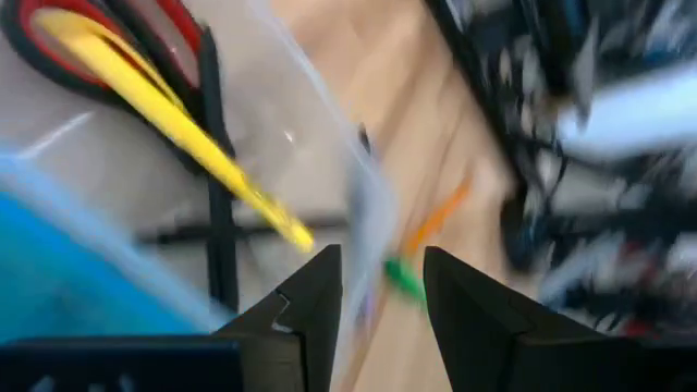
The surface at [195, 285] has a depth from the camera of 6.7 in.
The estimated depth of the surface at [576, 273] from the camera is 22.8 in.
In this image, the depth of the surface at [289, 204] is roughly 8.7 in.
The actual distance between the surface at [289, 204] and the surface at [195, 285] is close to 2.9 in.
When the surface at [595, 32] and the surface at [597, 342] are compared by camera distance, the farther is the surface at [595, 32].
